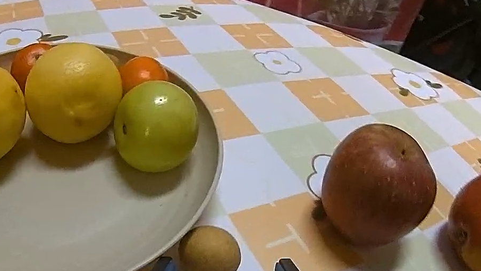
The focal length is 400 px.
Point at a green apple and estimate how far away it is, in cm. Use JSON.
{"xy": [155, 124], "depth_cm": 19.2}
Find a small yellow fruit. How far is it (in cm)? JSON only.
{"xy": [209, 251], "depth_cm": 16.9}
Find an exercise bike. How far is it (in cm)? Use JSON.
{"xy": [450, 38], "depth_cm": 115.2}
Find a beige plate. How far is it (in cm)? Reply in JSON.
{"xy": [70, 220], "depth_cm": 18.8}
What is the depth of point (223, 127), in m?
0.266
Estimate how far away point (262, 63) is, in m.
0.341
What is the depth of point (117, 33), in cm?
33.9
